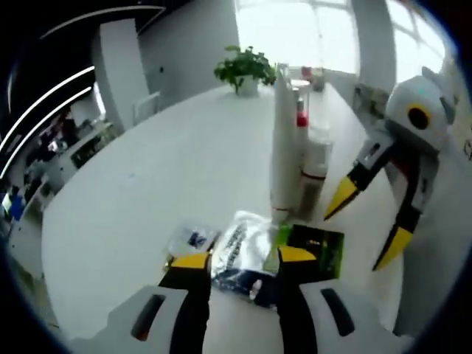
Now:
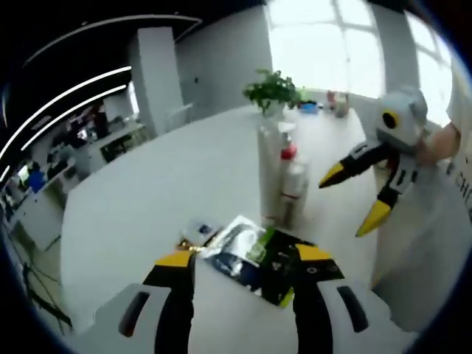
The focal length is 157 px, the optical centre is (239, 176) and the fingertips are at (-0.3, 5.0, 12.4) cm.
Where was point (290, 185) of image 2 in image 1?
[314, 161]
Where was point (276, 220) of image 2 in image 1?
[289, 212]
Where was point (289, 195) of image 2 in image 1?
[311, 175]
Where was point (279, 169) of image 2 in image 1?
[300, 140]
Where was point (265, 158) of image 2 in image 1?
[285, 125]
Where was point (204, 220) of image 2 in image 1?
[194, 226]
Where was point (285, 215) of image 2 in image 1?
[301, 203]
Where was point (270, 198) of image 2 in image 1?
[285, 182]
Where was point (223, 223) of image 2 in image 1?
[219, 226]
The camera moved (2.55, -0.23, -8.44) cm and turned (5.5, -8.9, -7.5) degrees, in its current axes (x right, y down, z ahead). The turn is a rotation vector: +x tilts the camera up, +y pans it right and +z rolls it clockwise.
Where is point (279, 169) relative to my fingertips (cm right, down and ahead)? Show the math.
Same point in image 1: (300, 140)
Lens distortion: small
With the camera's turn undone = (300, 140) rotated by (-5.5, 8.9, 7.5) degrees = (332, 164)
Disparity in x = 332 − 279 = 53 px
Pixels from centre = 332 − 239 = 93 px
Depth = (focal length × move right − pixels from centre × move ahead) / disparity = (157 × 2.55 − 93 × (-8.44)) / 53 = (400.35 − (-784.92)) / 53 = 1185.27 / 53 = 22.4 cm
Right of the camera = (x − centre x) × depth / focal length = (279 − 239) × 22.4 / 157 = 5.7 cm
Down from the camera = (y − centre y) × depth / focal length = (169 − 176) × 22.4 / 157 = -1.0 cm
From the fingertips = (right, down, depth) − fingertips = (5.7, -1.0, 22.4) − (-0.3, 5.0, 12.4) = (6.0, -6.0, 10.0) cm
Is that point where the fingertips would close? no
